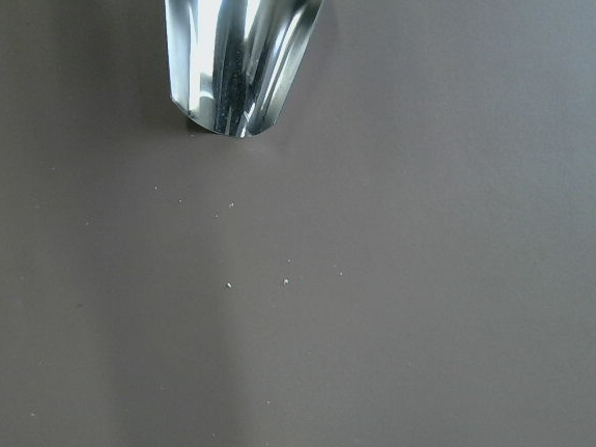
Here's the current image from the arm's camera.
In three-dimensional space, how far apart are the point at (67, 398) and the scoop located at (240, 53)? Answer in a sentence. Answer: It's about 0.269m.
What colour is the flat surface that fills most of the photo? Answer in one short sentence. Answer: The surface is a dark grey-brown.
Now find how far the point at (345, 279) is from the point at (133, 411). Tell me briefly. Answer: roughly 0.179m
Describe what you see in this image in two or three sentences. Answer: A shiny, curved metal piece like the end of a scoop comes in from the top edge, left of centre. Below it is a plain, dark grey-brown surface with a few tiny pale specks scattered on it. Nothing else is in view.
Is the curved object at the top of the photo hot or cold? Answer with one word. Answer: Unknown
